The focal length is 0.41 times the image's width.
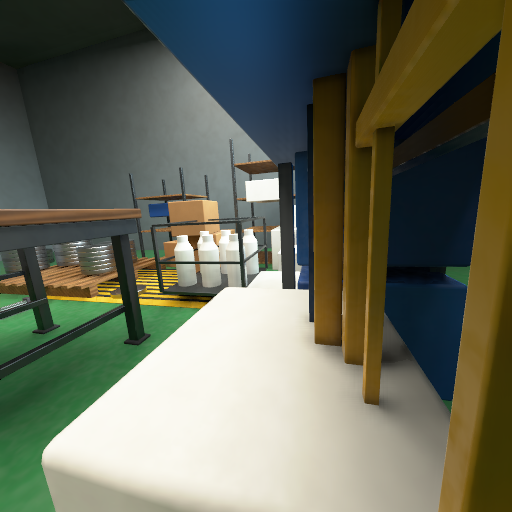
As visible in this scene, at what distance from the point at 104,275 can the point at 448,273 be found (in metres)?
3.990

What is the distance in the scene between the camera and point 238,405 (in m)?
0.312

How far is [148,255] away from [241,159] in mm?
2841

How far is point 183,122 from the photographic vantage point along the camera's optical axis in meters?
4.810

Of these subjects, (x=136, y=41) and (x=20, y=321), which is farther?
(x=136, y=41)

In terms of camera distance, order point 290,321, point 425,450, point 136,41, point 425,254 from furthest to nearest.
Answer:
1. point 136,41
2. point 425,254
3. point 290,321
4. point 425,450

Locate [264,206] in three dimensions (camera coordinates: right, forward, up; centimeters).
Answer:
(17.9, 473.6, 104.1)

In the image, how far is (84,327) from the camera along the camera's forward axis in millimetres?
1185

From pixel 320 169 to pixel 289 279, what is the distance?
29.07 inches

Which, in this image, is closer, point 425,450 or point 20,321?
point 425,450

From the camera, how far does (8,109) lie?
5.454 metres

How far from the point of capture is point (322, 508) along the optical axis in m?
0.200

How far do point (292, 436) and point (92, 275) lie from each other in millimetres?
3241

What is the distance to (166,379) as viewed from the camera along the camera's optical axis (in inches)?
14.53

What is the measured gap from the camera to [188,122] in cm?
478.3

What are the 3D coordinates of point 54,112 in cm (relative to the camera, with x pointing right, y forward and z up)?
(-498.6, 557.5, 355.1)

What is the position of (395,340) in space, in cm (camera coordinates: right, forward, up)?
(27.2, 43.9, -16.5)

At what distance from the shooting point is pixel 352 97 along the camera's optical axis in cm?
30.4

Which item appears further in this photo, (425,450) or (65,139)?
(65,139)

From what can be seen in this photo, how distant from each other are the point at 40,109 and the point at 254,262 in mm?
7316

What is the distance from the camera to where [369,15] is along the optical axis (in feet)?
0.791

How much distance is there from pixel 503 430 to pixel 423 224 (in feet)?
2.694

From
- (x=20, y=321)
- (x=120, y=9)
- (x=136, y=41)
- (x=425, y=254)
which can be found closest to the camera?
(x=425, y=254)
